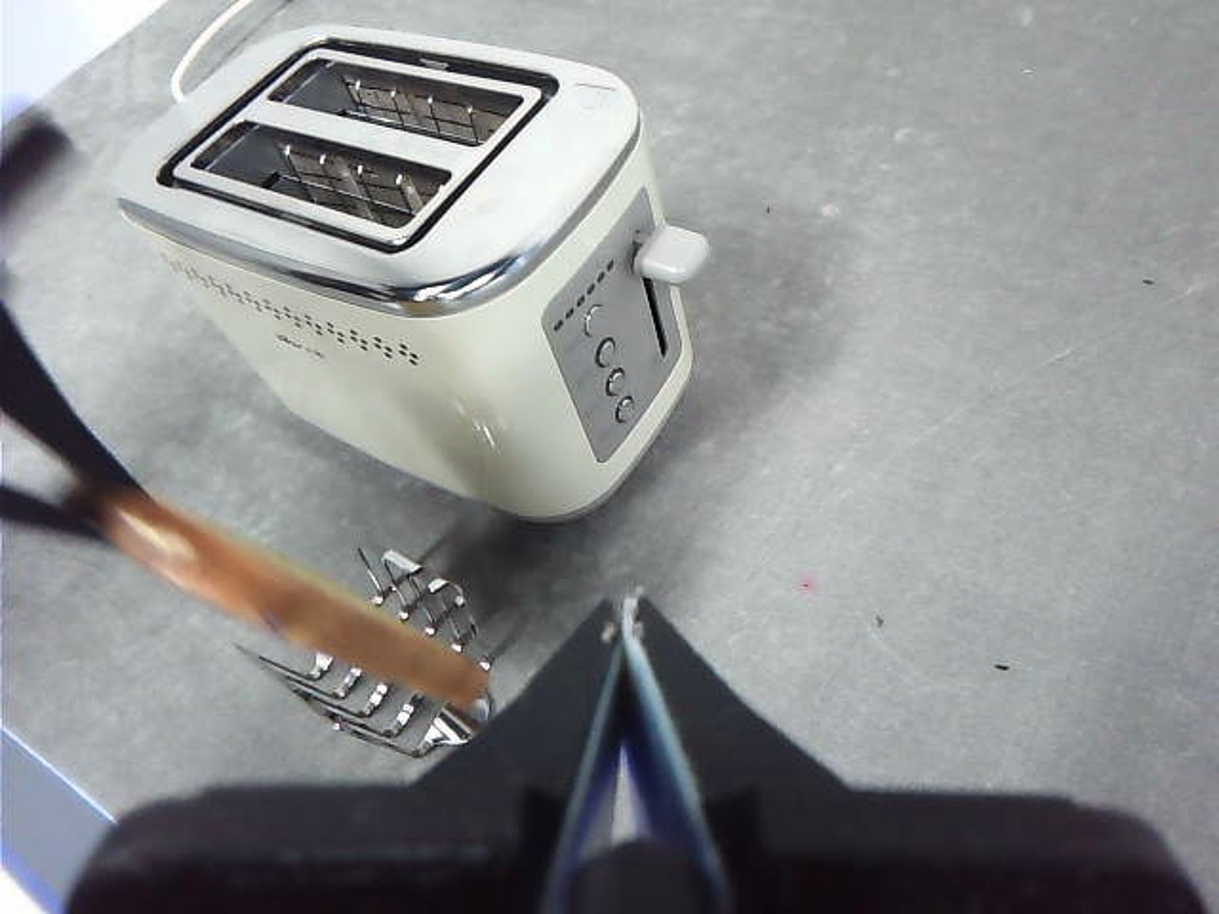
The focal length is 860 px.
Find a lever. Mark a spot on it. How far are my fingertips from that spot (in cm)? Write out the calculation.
Where the fingertips would meet: pixel (631, 660), depth ≈ 12.3 cm
Lever: pixel (671, 252), depth ≈ 36.4 cm
Forward = object depth - fingertip depth = 36.4 - 12.3 = 24.1 cm
Right of the fingertips ≈ 1.9 cm
Down from the fingertips ≈ -11.5 cm
Straight-line distance = √(forward² + right² + down²) = √(24.1² + 1.9² + (-11.5)²) = 26.8 cm
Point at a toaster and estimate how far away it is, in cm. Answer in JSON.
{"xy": [439, 288], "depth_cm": 31.5}
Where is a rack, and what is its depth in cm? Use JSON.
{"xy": [406, 716], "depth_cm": 41.1}
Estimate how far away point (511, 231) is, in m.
0.321
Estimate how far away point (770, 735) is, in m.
0.089
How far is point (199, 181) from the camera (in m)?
0.386
